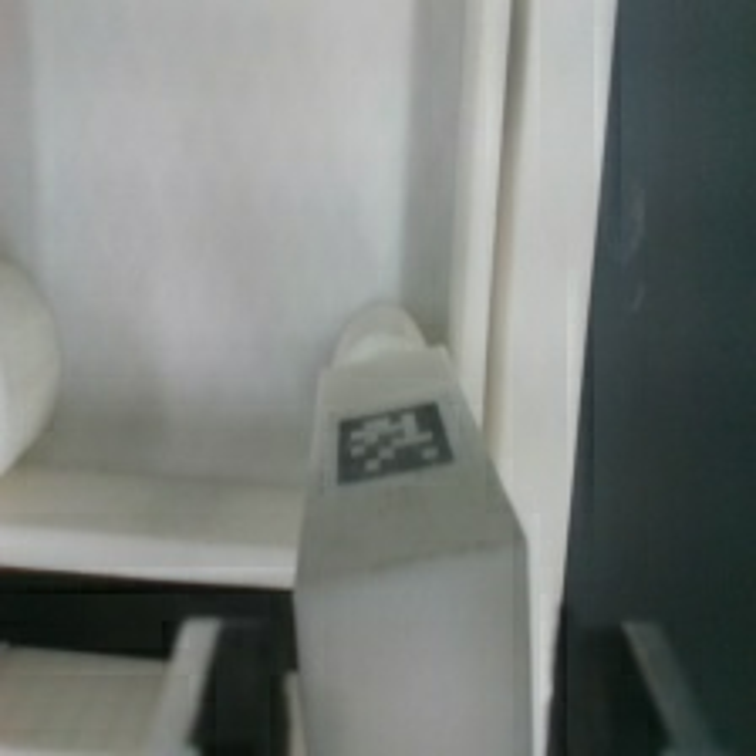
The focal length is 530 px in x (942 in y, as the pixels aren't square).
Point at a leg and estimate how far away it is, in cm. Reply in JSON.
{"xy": [399, 474], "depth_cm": 8.1}
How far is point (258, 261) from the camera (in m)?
0.157
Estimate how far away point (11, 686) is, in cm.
15.6
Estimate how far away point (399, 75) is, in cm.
15.2
